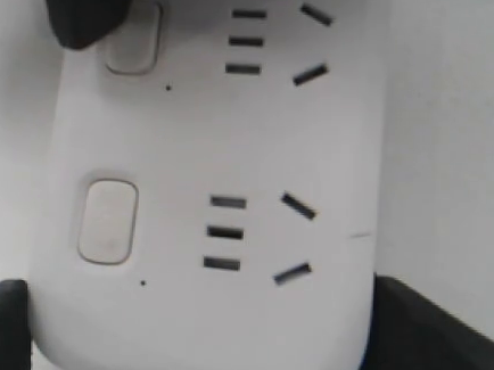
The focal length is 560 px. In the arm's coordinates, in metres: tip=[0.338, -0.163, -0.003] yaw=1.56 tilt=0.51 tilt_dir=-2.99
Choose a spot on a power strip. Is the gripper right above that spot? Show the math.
Power strip: pixel (207, 310)
Going straight down, the gripper lands at: (200, 341)
Offset right in the image ~ 0.002 m
Offset up in the image ~ 0.007 m
Image right, in the arm's axes = (cos(yaw), sin(yaw)) = (cos(1.56), sin(1.56)) = (0.011, 1.000)
Image up, in the arm's axes = (-sin(yaw), cos(yaw)) = (-1.000, 0.011)
Move = offset right * image right + offset up * image up = 0.002 * (0.011, 1.000) + 0.007 * (-1.000, 0.011) = (-0.007, 0.002) m
Target = tip + move = (0.338, -0.163) + (-0.007, 0.002) = (0.331, -0.161) m
Distance to move = sqrt((-0.007)**2 + 0.002**2) = 0.007 m
Lined up (within 0.02 m)? 0.007 < 0.02, so yes
